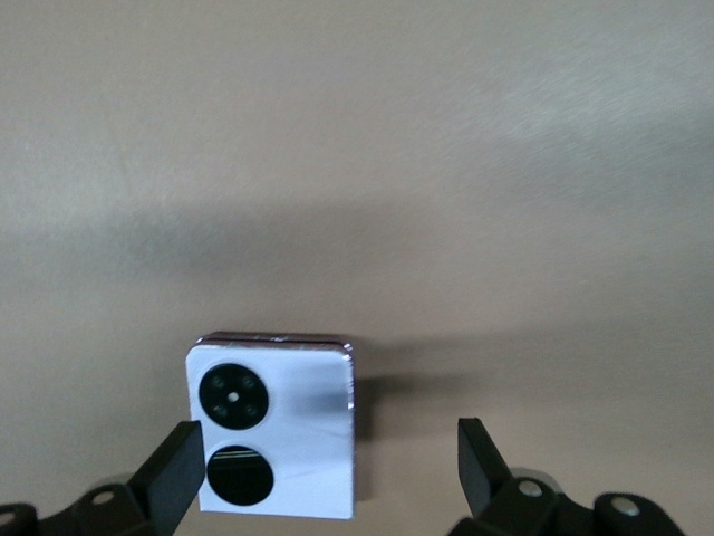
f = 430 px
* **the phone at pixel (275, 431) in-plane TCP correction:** 3 centimeters to the left, 2 centimeters down.
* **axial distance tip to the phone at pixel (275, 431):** 3 centimeters.
